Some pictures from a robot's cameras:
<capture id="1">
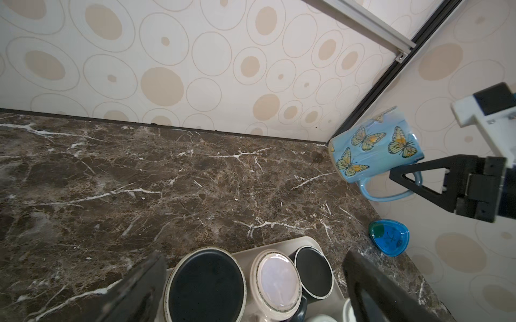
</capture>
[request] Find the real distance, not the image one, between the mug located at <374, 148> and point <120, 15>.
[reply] 532 mm.
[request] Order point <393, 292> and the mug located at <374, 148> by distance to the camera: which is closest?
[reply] Point <393, 292>.
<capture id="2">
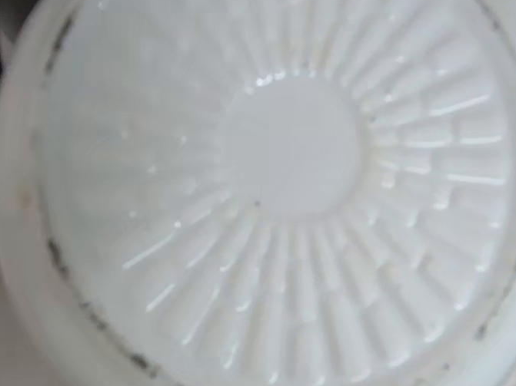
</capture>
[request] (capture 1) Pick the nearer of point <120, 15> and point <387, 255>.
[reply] Point <120, 15>.
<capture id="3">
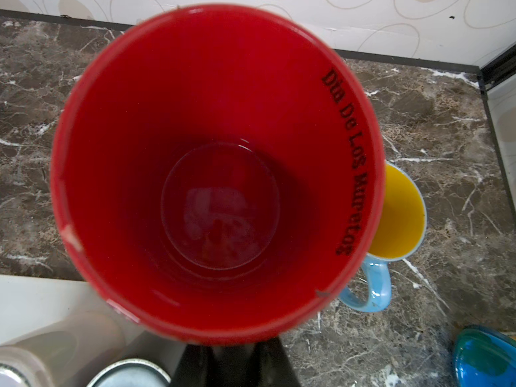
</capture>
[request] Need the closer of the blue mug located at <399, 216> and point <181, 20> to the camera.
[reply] Point <181, 20>.
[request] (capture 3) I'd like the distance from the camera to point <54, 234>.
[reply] 255 mm.
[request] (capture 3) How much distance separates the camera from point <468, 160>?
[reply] 382 mm.
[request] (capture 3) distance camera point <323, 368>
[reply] 272 mm.
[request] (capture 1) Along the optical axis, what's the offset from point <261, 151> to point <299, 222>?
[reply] -133 mm.
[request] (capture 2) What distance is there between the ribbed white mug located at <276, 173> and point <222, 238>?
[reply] 12 mm.
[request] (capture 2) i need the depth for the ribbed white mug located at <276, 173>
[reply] 75 mm.
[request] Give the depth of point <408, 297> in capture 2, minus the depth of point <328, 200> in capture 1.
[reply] -534 mm.
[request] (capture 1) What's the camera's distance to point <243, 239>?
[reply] 407 mm.
